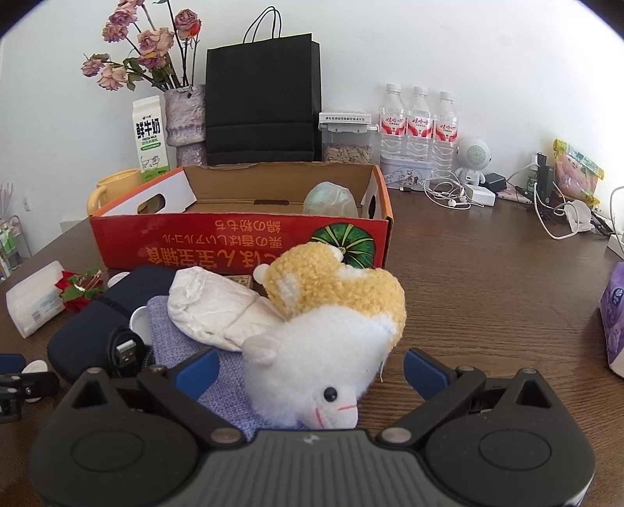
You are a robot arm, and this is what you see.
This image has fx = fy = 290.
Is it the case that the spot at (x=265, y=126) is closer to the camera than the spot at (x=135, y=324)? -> No
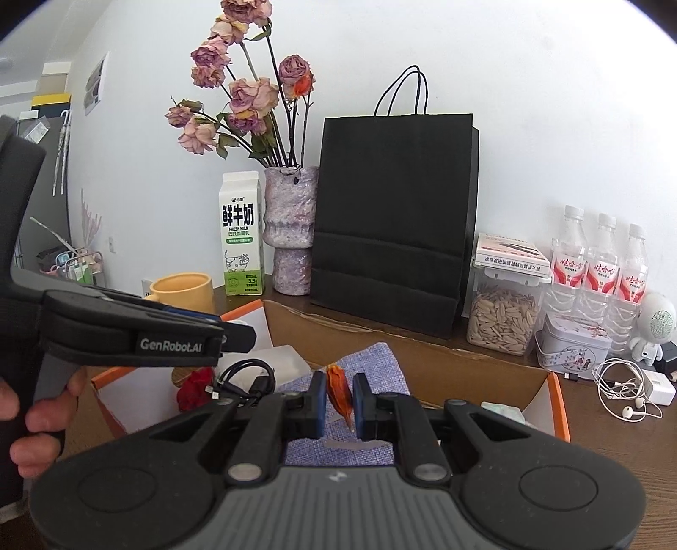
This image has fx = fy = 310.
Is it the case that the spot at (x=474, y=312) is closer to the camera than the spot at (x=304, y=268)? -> Yes
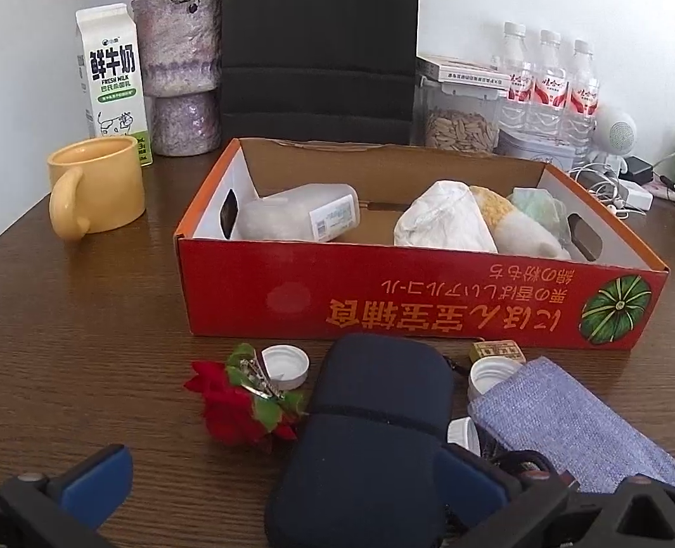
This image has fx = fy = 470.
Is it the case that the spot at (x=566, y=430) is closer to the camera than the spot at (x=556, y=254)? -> Yes
